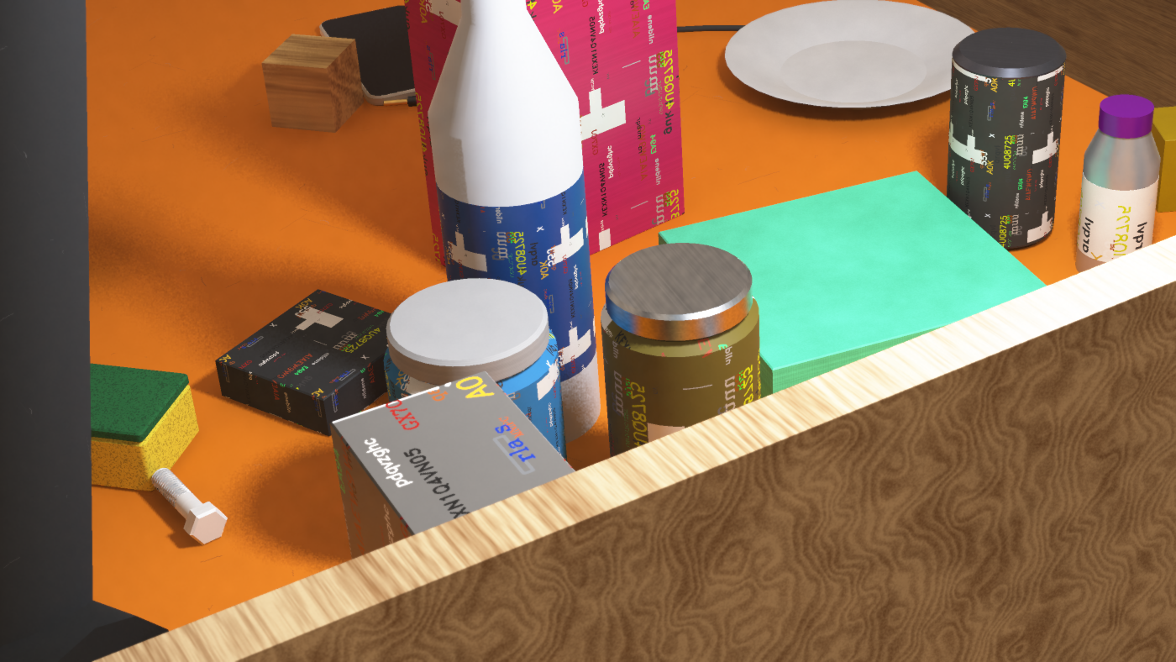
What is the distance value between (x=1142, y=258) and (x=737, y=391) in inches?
13.20

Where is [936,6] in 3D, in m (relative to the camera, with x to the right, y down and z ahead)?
(0.569, -0.531, 3.208)

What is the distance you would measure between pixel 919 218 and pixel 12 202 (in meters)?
0.647

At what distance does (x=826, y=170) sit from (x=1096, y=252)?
0.213 meters

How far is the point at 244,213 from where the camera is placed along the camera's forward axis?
130.2cm

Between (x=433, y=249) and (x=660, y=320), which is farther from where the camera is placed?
(x=433, y=249)

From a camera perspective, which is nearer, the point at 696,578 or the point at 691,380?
the point at 696,578

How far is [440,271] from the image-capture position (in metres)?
1.221

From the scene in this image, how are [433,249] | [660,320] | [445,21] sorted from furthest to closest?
1. [433,249]
2. [445,21]
3. [660,320]

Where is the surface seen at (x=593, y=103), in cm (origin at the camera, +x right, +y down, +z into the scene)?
(0.3, -13.6, 117.7)

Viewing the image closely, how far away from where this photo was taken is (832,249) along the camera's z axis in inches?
45.28

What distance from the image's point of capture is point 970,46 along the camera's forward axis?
1.163m

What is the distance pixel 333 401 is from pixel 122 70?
1.792ft

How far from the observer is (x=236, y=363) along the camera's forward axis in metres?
1.100

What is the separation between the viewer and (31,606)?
0.710m

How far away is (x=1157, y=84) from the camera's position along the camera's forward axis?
2.917m

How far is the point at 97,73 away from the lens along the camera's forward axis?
4.948 feet
